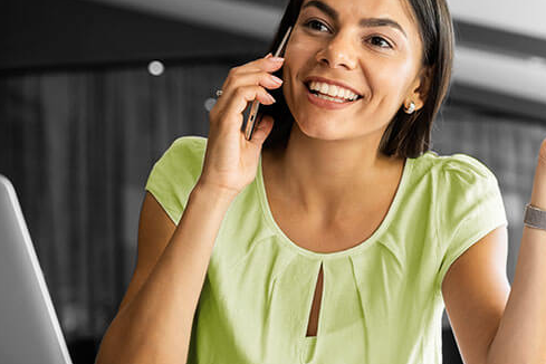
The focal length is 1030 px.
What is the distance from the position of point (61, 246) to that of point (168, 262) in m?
6.84

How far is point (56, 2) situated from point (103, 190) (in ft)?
4.75

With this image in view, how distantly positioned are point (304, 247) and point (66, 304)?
6.69 m

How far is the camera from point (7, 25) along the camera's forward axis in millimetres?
7737

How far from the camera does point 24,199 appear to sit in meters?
7.90

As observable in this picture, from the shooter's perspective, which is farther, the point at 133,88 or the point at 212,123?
the point at 133,88

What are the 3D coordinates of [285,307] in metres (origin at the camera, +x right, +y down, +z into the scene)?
(0.02, 0.17, 1.39)

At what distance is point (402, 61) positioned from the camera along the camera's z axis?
4.72ft

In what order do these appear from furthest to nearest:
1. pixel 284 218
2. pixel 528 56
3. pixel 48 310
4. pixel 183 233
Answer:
pixel 528 56
pixel 284 218
pixel 183 233
pixel 48 310

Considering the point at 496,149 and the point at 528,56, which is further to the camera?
the point at 496,149

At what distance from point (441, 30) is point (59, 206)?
22.0 feet

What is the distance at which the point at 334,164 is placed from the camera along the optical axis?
1485mm

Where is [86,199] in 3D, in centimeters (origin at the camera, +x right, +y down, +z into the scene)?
(-143, 13, 791)

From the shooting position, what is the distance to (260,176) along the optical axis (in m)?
1.50

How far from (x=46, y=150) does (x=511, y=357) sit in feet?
23.1

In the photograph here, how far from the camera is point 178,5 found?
741 cm

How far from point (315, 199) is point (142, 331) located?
364 millimetres

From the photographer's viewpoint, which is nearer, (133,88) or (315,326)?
(315,326)

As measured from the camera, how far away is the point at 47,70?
25.9 ft

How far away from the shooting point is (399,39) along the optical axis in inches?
56.5

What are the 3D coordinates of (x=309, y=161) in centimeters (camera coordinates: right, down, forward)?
(5, -3, 150)

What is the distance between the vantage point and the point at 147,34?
769 centimetres

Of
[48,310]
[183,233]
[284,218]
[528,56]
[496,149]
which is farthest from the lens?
[496,149]
